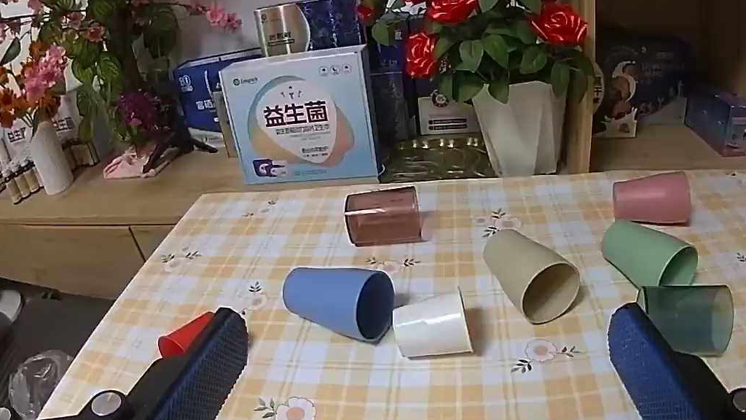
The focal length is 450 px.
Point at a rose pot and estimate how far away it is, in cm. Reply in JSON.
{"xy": [523, 131], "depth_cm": 70.2}
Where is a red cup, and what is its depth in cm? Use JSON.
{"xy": [653, 200], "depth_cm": 54.3}
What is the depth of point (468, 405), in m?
0.357
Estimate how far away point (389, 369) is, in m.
0.401
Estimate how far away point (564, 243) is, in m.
0.557
